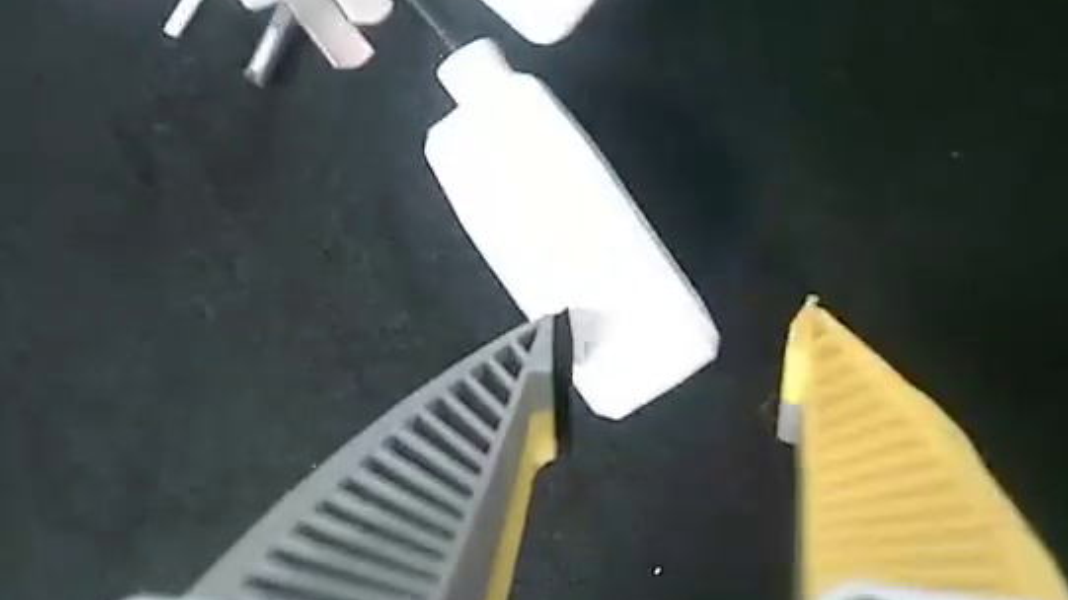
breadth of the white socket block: 2.3 cm
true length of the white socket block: 5.6 cm
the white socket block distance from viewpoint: 12.2 cm
